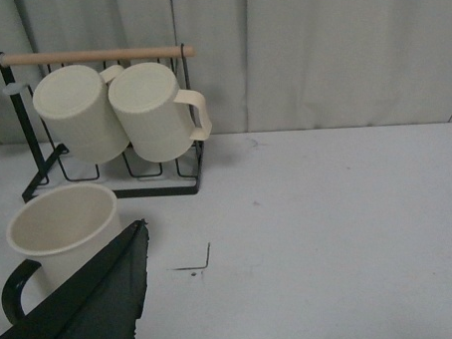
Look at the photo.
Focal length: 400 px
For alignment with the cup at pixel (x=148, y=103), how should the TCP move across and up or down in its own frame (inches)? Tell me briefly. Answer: The gripper should go 5.1in to the left and 4.4in down.
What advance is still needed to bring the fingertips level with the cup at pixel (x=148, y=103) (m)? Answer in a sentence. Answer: Along the tool axis, the cup at pixel (x=148, y=103) sits beyond the tool tip by 0.304m.
